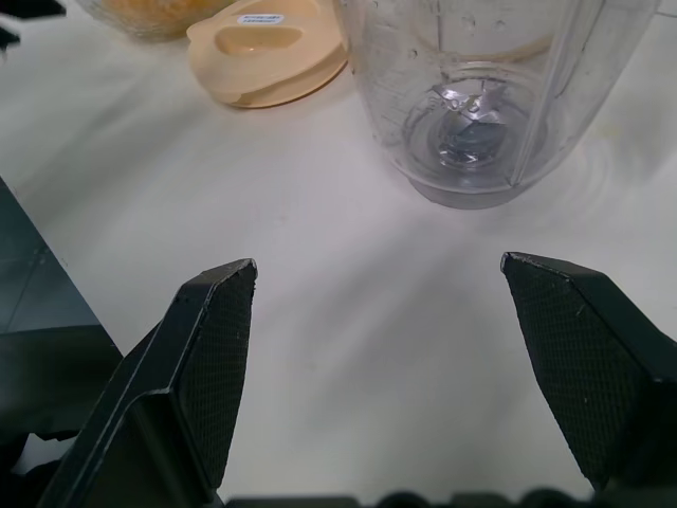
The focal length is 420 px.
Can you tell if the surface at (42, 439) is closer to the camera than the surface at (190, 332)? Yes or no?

No

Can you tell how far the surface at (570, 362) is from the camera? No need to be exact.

Around 7 centimetres

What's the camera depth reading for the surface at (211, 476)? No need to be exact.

Around 7 centimetres

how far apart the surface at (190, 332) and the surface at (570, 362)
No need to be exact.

Around 7 centimetres

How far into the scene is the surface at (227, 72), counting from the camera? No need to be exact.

Around 29 centimetres

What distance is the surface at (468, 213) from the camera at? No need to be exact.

Around 21 centimetres

